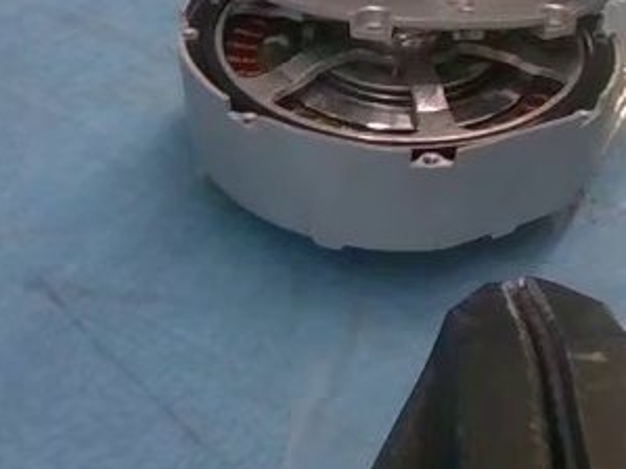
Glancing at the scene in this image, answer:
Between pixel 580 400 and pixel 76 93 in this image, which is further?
pixel 76 93

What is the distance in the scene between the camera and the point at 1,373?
15.3cm

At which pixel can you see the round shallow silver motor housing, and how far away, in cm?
[384, 145], 14.5 cm

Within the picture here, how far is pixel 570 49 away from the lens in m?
0.17

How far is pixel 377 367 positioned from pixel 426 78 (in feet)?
0.18

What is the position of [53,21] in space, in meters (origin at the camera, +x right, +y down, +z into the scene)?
(-0.071, -0.059, 0.240)

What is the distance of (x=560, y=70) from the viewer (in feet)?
0.53

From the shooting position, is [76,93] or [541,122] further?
[76,93]

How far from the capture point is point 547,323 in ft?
0.27

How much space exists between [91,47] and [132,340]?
10.4 cm

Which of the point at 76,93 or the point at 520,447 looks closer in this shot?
the point at 520,447

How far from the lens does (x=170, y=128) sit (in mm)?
205

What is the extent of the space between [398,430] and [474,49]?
10.6cm

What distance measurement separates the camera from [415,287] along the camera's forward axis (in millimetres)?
166

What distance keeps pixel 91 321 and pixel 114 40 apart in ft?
0.33

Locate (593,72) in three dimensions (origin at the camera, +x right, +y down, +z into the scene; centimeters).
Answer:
(5.7, -3.3, 16.2)

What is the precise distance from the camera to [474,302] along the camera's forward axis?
0.289 feet

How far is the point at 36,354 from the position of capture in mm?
156

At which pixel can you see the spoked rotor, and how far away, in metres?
(405, 91), 0.156 metres
